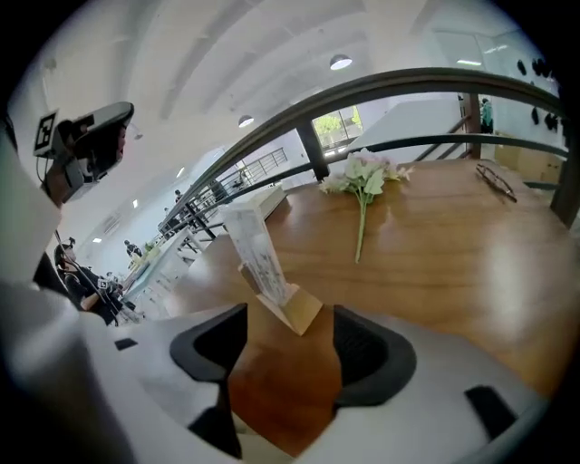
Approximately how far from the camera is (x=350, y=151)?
0.435m

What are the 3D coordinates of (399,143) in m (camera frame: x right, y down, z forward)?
(0.363, -0.312, 0.335)

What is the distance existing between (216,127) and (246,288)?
5.711 metres

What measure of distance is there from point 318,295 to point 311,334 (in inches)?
1.87

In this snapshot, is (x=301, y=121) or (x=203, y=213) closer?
(x=301, y=121)

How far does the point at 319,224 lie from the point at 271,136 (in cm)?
45.8

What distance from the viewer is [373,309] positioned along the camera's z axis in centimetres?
11.8

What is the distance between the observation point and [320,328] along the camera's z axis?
0.424 ft

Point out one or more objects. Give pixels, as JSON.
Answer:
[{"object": "card stand", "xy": [256, 255]}]

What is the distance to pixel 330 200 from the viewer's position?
331 mm

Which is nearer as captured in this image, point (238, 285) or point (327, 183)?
point (238, 285)

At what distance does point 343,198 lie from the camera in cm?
31.1

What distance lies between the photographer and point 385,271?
141mm

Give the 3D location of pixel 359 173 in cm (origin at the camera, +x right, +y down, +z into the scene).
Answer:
(15.0, -13.8, 26.6)

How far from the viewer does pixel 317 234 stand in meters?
0.255

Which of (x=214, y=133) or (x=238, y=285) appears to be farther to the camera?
(x=214, y=133)

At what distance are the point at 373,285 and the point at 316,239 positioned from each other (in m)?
0.127

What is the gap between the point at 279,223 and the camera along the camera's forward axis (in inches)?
14.10
